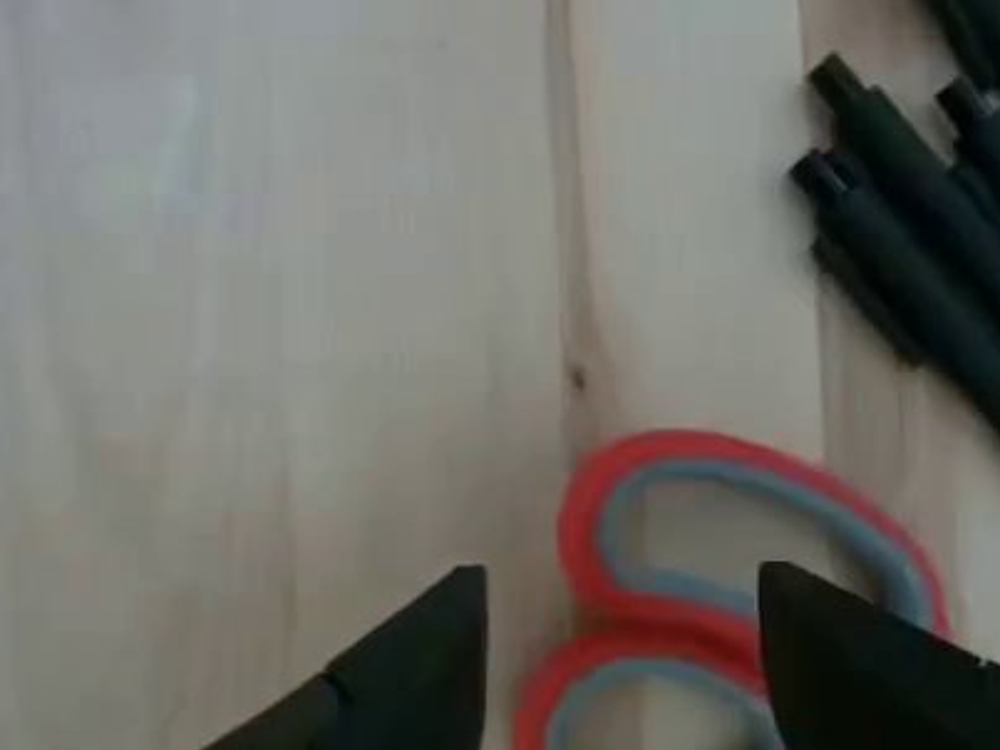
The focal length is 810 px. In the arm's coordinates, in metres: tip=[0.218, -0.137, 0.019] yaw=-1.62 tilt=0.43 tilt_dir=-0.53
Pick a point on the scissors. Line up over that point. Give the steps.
Scissors: at (676, 637)
Going straight down, the gripper lands at: (566, 566)
Offset right in the picture ~ 0.021 m
Offset up in the picture ~ -0.013 m
Picture right, in the arm's axes = (cos(yaw), sin(yaw)) = (cos(-1.62), sin(-1.62)) = (-0.049, -0.999)
Picture up, in the arm's axes = (-sin(yaw), cos(yaw)) = (0.999, -0.049)
Move = offset right * picture right + offset up * picture up = 0.021 * (-0.049, -0.999) + (-0.013) * (0.999, -0.049) = (-0.014, -0.020) m
Target = tip + move = (0.218, -0.137) + (-0.014, -0.020) = (0.204, -0.157) m
Distance to move = sqrt((-0.014)**2 + (-0.020)**2) = 0.024 m
Lined up before moving (within 0.02 m)? 0.024 >= 0.02, so no
